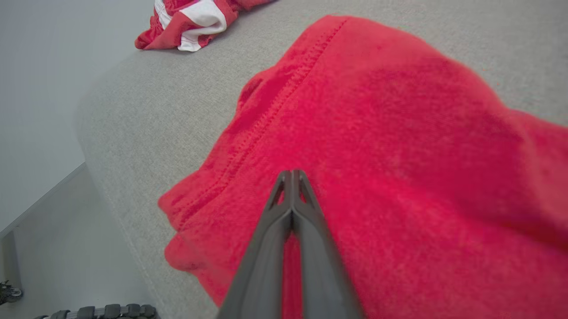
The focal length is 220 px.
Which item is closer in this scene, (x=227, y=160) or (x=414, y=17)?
(x=227, y=160)

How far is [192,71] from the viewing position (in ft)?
0.820

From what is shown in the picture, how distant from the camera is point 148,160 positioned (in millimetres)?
200

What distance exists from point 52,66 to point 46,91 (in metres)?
0.068

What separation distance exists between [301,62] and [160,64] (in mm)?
246

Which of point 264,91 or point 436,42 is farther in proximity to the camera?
point 436,42

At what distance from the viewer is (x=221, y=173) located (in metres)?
0.130

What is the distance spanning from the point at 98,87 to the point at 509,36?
0.483 metres

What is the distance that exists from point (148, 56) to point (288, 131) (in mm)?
313

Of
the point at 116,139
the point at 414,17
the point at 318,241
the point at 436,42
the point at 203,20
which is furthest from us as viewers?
the point at 203,20

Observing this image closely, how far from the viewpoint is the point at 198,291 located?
13.2cm

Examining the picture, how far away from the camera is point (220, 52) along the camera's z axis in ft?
0.842

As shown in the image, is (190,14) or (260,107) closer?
(260,107)

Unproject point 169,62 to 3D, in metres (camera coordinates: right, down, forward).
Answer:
(-0.148, -0.125, 0.282)

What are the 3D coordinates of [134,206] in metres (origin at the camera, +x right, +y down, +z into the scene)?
(-0.128, 0.041, 0.185)

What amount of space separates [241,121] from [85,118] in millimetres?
293

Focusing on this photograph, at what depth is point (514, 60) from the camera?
0.148 meters

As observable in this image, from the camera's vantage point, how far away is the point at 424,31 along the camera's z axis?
18.9cm

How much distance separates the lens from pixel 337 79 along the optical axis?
0.119 metres

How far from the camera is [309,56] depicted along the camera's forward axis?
0.411 feet

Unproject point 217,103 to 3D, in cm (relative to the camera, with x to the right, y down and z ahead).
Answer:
(-6.2, -5.2, 20.5)

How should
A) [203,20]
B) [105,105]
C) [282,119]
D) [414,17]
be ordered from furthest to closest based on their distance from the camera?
[105,105] > [203,20] > [414,17] > [282,119]

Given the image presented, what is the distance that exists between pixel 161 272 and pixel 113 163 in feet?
0.452
